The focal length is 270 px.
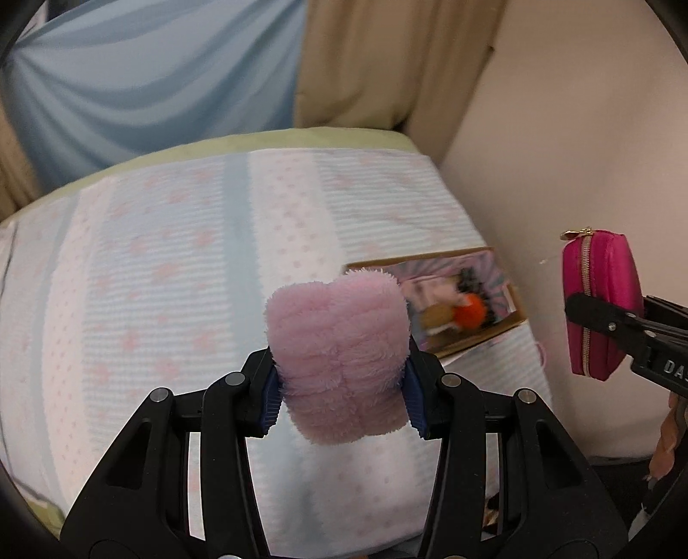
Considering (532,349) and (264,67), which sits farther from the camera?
(264,67)

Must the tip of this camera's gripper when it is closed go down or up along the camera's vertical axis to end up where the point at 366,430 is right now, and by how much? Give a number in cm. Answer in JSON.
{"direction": "down", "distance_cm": 4.1}

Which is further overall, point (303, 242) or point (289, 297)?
point (303, 242)

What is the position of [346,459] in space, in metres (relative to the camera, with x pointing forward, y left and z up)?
(0.351, -0.005, -0.323)

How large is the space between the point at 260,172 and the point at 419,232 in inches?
17.21

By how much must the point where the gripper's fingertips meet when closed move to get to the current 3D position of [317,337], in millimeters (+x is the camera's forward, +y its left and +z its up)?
(-41, 9, 10)

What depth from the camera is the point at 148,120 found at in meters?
0.626

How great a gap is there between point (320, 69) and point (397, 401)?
0.838 m

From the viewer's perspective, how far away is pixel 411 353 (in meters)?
0.097

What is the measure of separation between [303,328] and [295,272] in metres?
0.435

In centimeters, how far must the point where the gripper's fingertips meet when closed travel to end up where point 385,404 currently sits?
4.3

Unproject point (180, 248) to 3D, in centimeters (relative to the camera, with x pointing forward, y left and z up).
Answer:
(49.5, 35.8, 4.0)

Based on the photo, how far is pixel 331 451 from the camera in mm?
357

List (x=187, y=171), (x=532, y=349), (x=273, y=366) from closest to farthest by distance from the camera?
(x=273, y=366)
(x=532, y=349)
(x=187, y=171)

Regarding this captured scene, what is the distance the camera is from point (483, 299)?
1.664ft

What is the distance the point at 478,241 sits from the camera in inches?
25.09

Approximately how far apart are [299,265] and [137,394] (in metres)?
0.435

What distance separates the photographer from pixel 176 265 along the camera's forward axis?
475 mm

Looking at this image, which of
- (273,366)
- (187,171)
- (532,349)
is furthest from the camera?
(187,171)

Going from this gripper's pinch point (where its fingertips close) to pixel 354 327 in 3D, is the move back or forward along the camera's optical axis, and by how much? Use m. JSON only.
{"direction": "back", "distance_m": 0.040}

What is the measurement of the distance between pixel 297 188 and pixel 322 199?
0.233 feet

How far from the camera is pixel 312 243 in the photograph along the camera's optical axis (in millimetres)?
558

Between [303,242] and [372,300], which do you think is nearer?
[372,300]

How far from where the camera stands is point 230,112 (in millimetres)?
750

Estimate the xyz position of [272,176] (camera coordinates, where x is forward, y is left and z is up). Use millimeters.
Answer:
(634, 183, 232)

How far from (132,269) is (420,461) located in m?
0.701

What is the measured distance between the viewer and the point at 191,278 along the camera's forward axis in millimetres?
470
